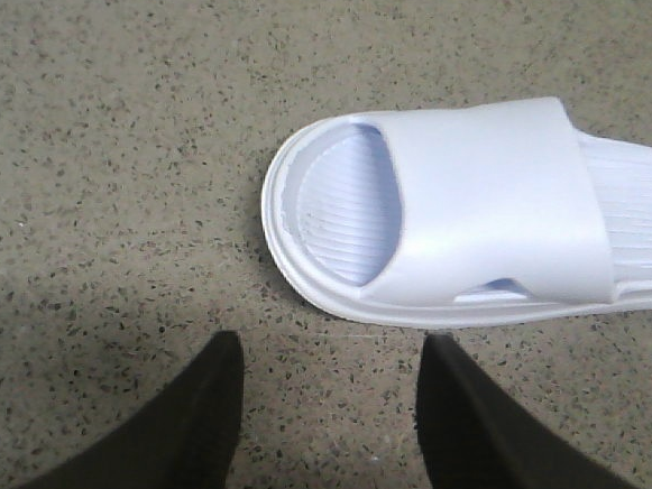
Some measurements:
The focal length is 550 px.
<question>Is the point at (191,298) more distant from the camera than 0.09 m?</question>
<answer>Yes</answer>
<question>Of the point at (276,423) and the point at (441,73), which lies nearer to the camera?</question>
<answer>The point at (276,423)</answer>
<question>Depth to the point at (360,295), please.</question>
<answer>0.201 m</answer>
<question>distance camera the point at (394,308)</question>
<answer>0.208 m</answer>
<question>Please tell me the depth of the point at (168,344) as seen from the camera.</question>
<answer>0.204 m</answer>
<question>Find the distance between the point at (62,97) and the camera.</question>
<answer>0.231 m</answer>
